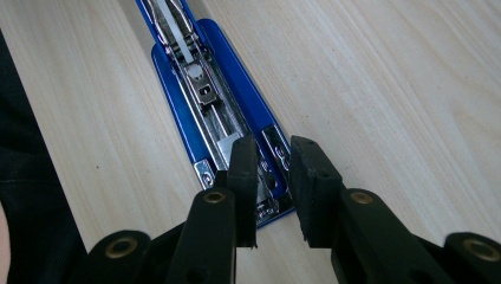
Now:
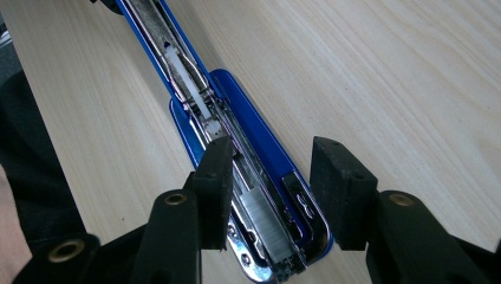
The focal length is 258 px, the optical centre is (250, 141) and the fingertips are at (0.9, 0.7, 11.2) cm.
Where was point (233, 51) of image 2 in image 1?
[222, 3]
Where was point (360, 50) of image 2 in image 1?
[351, 12]
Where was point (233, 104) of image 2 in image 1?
[218, 55]
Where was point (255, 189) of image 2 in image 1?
[233, 136]
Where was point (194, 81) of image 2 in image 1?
[179, 26]
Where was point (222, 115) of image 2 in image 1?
[205, 61]
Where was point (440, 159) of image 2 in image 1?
[416, 123]
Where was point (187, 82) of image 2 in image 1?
[172, 26]
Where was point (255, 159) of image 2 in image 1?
[236, 108]
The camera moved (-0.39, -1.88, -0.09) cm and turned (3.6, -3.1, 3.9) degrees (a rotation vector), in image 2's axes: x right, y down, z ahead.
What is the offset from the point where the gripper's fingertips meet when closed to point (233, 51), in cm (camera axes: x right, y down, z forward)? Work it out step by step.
Same point in image 1: (222, 3)
Lens distortion: small
With the camera's turn undone = (222, 3) rotated by (-3.6, 3.1, -3.9) degrees = (228, 25)
Shift in y = 25 - 51 = -26 px
Pixels from centre = 25 - 141 = -116 px
Depth = (focal length * move down - pixels from centre * move ahead) / shift = (258 * (-1.88) - (-116) * (-0.09)) / (-26) = (-485.04 - 10.44) / (-26) = -495.48 / (-26) = 19.1 cm
Right of the camera = (x - centre x) * depth / focal length = (233 - 250) * 19.1 / 258 = -1.3 cm
Down from the camera = (y - centre y) * depth / focal length = (51 - 141) * 19.1 / 258 = -6.7 cm
Offset = (right, down, depth) - fingertips = (-1.3, -6.7, 19.1) - (0.9, 0.7, 11.2) = (-2.2, -7.4, 7.9) cm
Would closing now pinch that exact spot? no
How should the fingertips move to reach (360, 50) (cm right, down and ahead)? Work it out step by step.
Same point in image 1: (351, 12)
Lens distortion: small
With the camera's turn undone = (351, 12) rotated by (-3.6, 3.1, -3.9) degrees = (356, 22)
Shift in y = 22 - 50 = -28 px
Pixels from centre = 22 - 141 = -119 px
Depth = (focal length * move down - pixels from centre * move ahead) / shift = (258 * (-1.88) - (-119) * (-0.09)) / (-28) = (-485.04 - 10.71) / (-28) = -495.75 / (-28) = 17.7 cm
Right of the camera ≈ 7.7 cm
Down from the camera ≈ -6.3 cm
Offset = (right, down, depth) - fingertips = (7.7, -6.3, 17.7) - (0.9, 0.7, 11.2) = (6.8, -7.0, 6.5) cm
Would closing now pinch that exact spot? no
